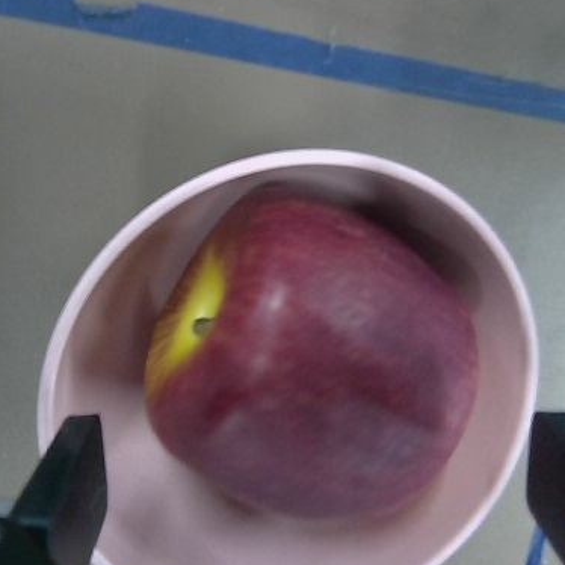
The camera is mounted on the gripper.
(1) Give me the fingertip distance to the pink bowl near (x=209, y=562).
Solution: 5.6cm
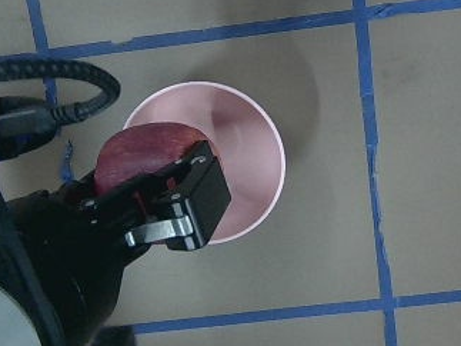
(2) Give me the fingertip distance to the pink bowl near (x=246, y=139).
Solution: 35.8cm
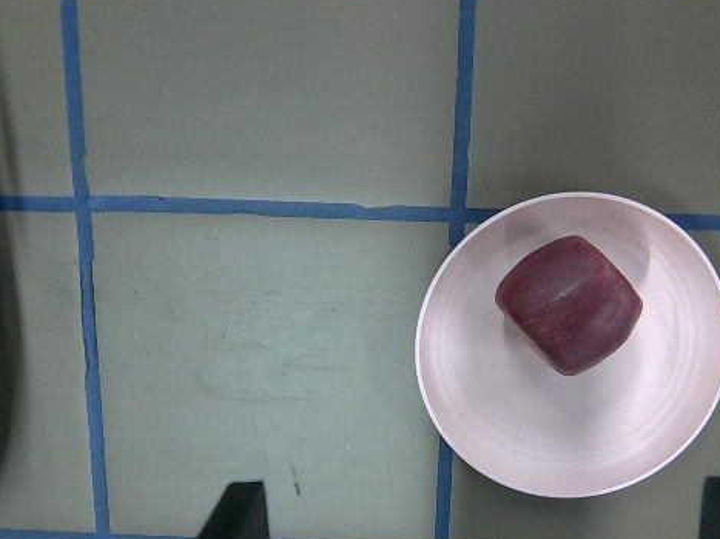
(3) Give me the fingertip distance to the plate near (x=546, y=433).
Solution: 33.5cm
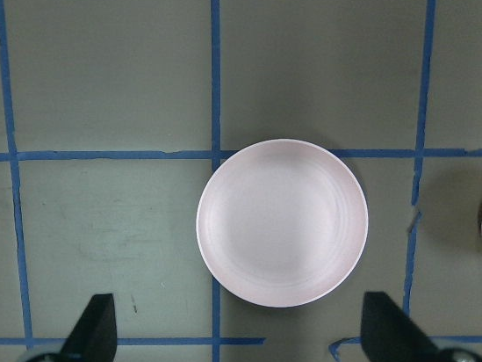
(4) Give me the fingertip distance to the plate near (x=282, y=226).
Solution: 34.5cm
